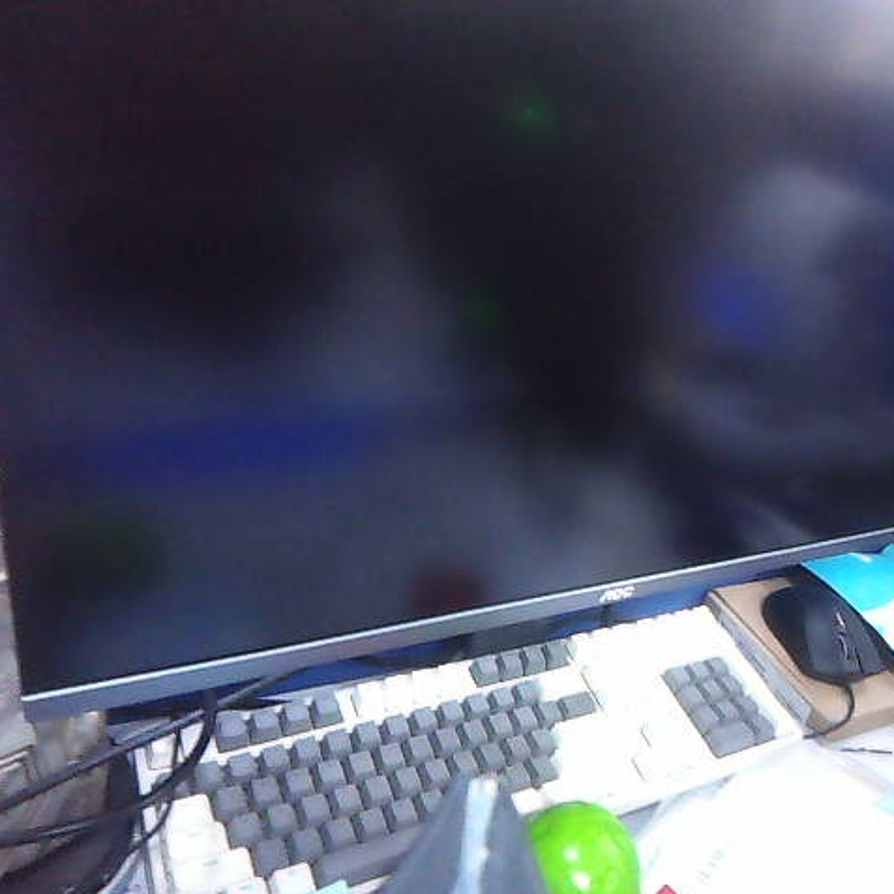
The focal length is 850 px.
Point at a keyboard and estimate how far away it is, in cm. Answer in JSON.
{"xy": [312, 791], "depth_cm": 50.2}
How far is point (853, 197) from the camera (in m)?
0.445
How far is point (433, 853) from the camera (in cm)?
8.2
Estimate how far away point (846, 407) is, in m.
0.539
